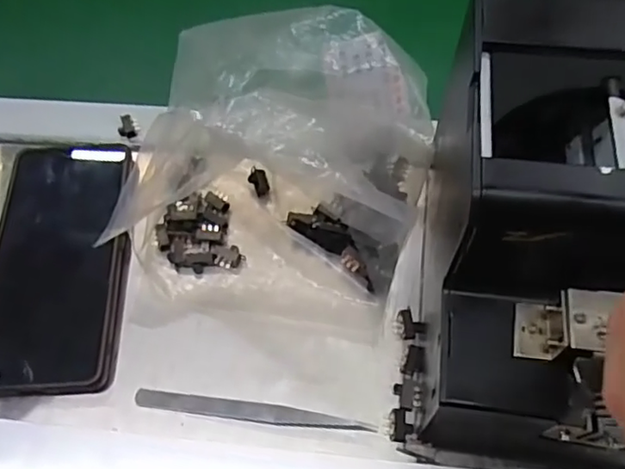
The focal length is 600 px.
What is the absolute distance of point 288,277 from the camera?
14.53 inches

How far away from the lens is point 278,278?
1.213ft

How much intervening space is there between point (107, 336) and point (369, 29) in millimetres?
240

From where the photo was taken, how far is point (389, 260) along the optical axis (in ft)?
1.20

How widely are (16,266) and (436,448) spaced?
26.4 cm

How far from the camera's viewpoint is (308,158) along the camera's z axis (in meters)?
0.30

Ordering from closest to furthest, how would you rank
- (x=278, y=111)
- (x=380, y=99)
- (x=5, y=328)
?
(x=278, y=111) < (x=5, y=328) < (x=380, y=99)

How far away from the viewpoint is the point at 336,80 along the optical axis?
37.6 cm

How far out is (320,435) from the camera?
327 millimetres

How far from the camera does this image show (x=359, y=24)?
0.36 metres

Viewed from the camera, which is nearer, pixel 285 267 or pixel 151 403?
pixel 151 403

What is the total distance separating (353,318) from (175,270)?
0.373ft

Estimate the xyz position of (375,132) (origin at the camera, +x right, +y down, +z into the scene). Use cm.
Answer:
(4.1, -6.6, 39.2)

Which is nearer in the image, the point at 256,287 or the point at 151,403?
the point at 151,403

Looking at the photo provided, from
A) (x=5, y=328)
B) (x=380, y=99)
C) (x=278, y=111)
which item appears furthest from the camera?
(x=380, y=99)

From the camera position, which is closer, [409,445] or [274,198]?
[409,445]

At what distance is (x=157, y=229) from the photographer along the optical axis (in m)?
0.38

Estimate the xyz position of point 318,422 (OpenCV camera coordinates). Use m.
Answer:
(0.003, 0.100, 0.322)

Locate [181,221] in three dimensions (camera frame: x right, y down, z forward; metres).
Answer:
(-0.082, -0.008, 0.377)

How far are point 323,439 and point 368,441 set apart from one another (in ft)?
0.08

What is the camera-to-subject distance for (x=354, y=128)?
0.39 metres

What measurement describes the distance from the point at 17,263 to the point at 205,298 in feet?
0.38

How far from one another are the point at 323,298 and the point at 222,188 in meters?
0.10
